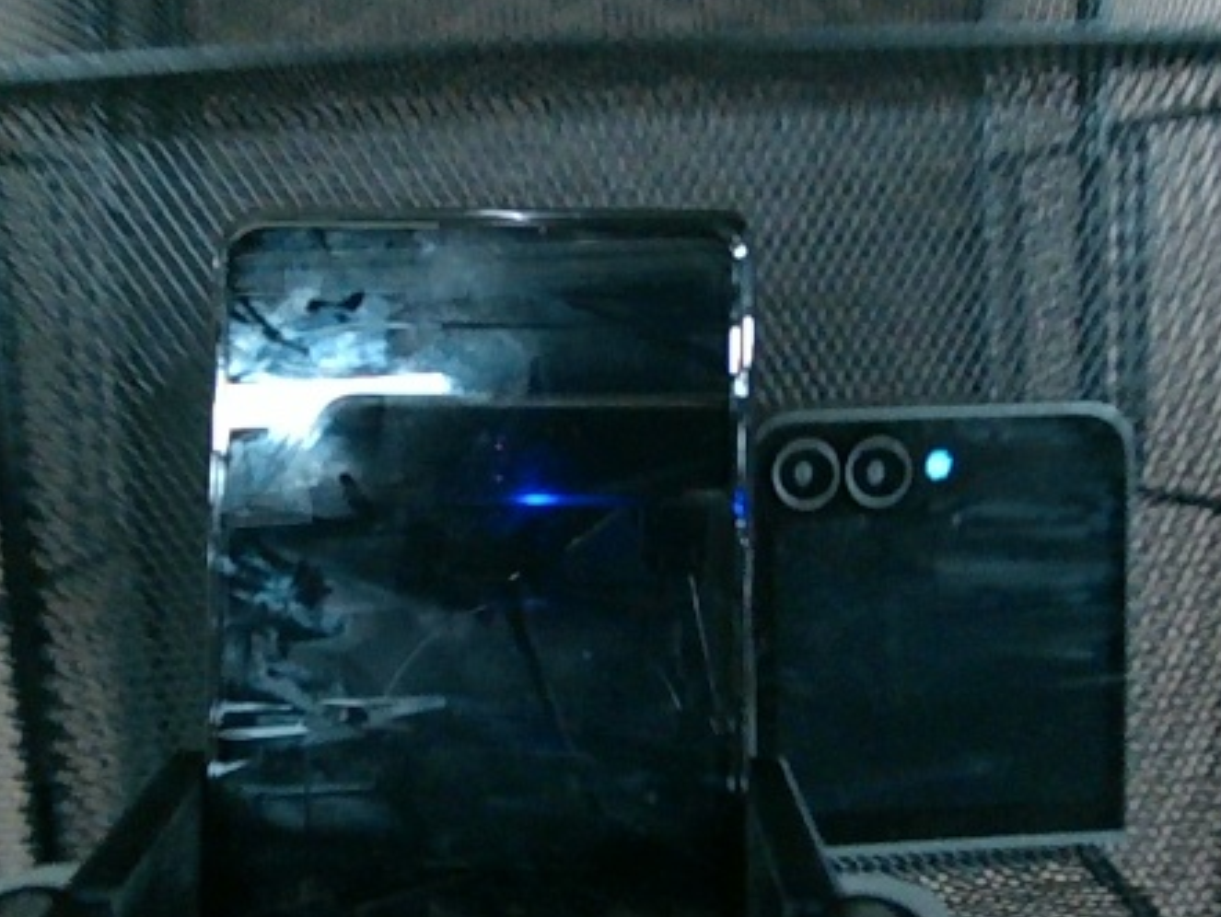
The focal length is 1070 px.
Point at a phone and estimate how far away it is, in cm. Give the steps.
Pixel: (940, 545)
Edge pixels: (940, 410), (940, 841)
Size in pixels = 841 - 410 = 431 px
Real size ~ 7.9 cm
Depth = focal length * real size / size in pixels = 1070 * 7.9 / 431 = 19.6 cm
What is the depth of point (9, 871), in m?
0.186
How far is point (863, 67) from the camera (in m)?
0.174
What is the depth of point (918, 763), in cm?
19.2
